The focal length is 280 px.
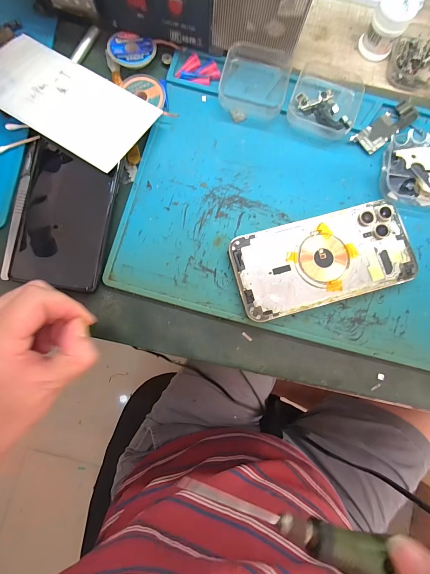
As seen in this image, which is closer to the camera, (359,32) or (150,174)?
(150,174)

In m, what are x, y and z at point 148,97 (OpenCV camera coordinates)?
(-0.063, -0.177, 0.265)

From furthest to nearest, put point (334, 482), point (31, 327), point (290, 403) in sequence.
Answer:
point (290, 403)
point (334, 482)
point (31, 327)

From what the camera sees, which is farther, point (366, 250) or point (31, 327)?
point (366, 250)

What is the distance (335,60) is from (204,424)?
0.488 metres

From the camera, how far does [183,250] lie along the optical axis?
257mm

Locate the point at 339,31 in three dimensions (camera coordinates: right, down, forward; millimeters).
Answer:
(132, -269, 297)

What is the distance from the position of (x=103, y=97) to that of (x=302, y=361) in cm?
29.9

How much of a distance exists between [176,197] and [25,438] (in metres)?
1.040

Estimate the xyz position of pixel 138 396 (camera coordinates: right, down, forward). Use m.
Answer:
(-0.165, 0.235, 0.607)

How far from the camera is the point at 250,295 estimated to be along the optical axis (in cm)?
24.7

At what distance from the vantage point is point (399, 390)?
0.811 ft

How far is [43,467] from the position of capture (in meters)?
0.925

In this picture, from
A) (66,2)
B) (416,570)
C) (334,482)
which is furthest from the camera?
(334,482)

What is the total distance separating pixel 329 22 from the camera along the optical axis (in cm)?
29.8

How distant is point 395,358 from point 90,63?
399 millimetres

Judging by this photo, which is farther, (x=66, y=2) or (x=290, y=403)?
(x=290, y=403)

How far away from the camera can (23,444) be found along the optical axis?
0.907 meters

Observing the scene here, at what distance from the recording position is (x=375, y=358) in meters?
0.250

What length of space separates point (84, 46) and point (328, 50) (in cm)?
24.6

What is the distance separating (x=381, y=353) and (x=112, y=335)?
23.8cm

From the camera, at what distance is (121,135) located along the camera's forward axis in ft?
0.815

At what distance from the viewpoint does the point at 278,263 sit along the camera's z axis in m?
0.252
